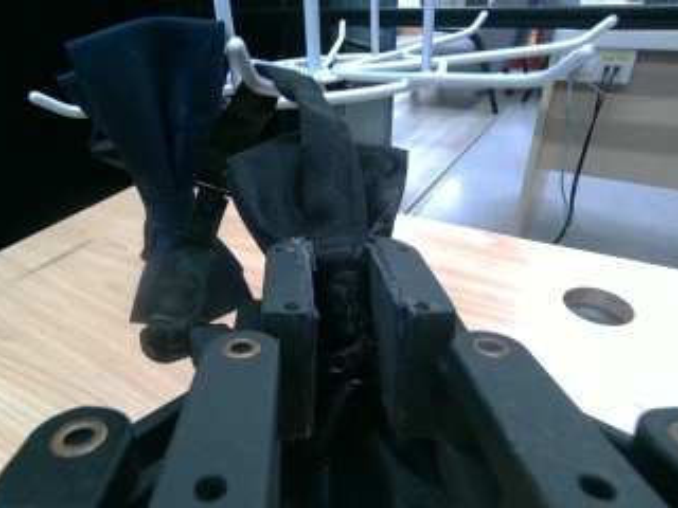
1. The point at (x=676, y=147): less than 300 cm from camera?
Yes.
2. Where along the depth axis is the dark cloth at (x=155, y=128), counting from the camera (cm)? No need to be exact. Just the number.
14
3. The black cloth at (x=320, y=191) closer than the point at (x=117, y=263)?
Yes.
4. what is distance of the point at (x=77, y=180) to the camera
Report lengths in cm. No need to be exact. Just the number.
118
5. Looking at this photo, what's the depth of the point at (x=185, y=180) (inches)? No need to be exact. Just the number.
6
